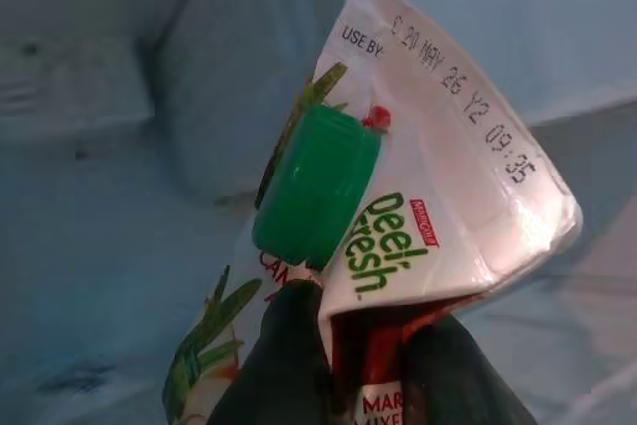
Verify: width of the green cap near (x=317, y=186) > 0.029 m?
Nope
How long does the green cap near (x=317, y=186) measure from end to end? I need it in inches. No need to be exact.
1 in
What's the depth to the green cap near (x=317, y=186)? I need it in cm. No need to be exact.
7 cm
